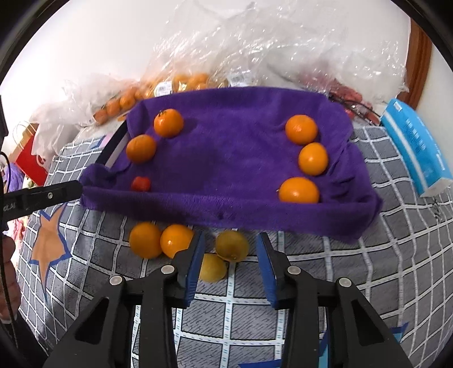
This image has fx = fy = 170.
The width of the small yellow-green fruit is 2.8 cm.
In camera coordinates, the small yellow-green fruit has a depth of 13.0 cm.
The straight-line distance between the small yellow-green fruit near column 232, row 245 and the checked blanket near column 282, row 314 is 7.2 cm.
